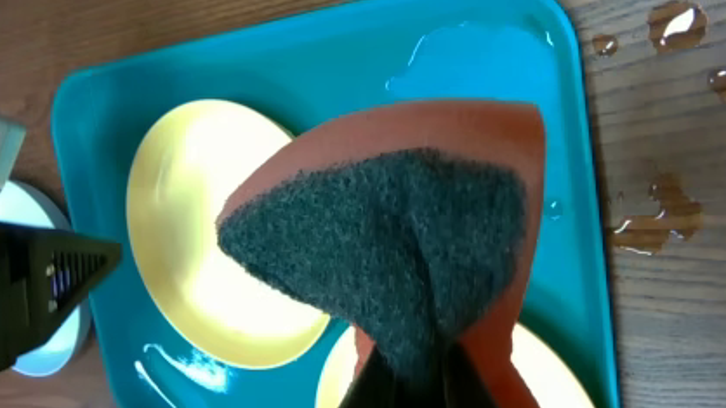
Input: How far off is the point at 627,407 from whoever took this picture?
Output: 302 mm
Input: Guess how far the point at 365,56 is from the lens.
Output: 332 mm
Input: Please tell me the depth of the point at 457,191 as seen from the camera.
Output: 89 mm
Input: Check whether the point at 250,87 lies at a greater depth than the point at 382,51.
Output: yep
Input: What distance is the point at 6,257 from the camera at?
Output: 297 mm
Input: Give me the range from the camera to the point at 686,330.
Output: 278 mm
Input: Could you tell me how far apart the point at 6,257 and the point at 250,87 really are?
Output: 167 mm
